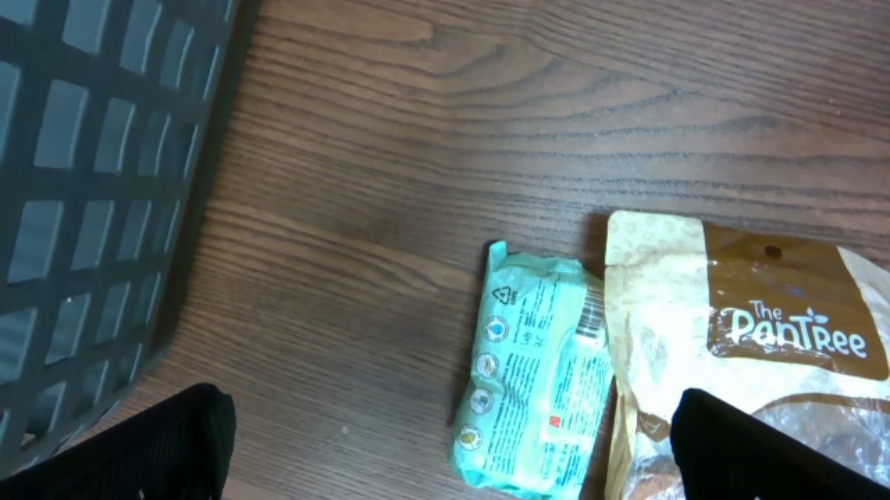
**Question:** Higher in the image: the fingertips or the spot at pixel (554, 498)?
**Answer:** The fingertips are higher in the image.

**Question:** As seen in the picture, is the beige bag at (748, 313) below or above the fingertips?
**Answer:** In the picture, the beige bag at (748, 313) is above the fingertips.

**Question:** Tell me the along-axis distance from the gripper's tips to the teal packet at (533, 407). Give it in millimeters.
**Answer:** I'd say 98 millimeters.

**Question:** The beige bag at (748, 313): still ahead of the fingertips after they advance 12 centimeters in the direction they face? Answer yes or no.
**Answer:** No.

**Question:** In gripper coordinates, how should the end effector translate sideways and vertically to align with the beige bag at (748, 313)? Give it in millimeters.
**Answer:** In the gripper's own frame, pointing the fingers straight at the beige bag at (748, 313) calls for a shift of 134 millimeters to the right and 39 millimeters down.

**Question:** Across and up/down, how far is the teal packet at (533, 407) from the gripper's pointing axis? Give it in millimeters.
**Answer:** Go 44 millimeters to the right and 98 millimeters down.

